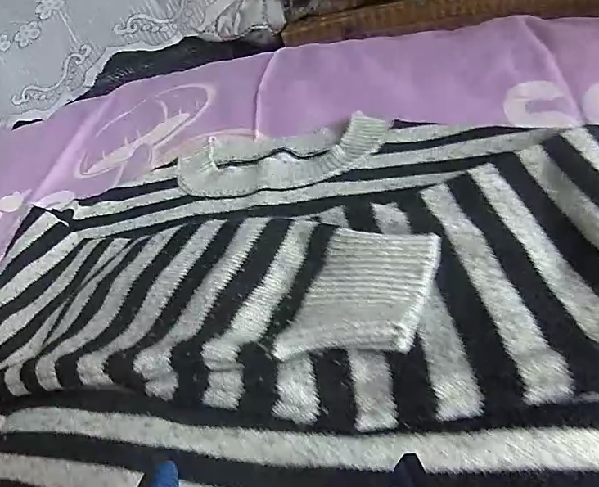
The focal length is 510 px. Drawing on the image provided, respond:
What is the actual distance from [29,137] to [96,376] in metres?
0.524

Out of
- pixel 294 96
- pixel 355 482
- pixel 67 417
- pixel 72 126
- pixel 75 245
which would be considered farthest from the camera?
pixel 72 126

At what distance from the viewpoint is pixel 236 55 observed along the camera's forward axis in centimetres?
66.8

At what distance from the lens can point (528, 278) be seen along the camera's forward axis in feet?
0.609

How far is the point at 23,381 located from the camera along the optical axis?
0.217 m

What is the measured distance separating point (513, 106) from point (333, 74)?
149mm

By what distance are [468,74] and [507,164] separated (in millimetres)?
128

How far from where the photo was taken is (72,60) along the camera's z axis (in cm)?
68.3

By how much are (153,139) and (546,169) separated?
341 mm

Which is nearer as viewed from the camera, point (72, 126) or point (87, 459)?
point (87, 459)

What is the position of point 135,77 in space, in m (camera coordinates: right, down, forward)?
(-0.239, -0.256, 0.698)

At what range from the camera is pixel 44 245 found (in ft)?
1.072

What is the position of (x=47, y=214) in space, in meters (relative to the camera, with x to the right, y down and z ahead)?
(-0.187, -0.029, 0.346)

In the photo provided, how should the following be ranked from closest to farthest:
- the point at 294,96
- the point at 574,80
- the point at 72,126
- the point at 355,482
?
the point at 355,482, the point at 574,80, the point at 294,96, the point at 72,126

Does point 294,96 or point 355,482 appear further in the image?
point 294,96

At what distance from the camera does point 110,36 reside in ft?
2.162

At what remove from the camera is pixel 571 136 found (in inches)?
9.08

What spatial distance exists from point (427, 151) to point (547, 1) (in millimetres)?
383

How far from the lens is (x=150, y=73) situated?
693 millimetres

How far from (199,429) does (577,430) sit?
13.5 cm

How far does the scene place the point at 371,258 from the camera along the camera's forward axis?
21.5cm

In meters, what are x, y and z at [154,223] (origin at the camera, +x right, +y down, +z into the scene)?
(-0.096, -0.015, 0.328)

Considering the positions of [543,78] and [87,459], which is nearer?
[87,459]
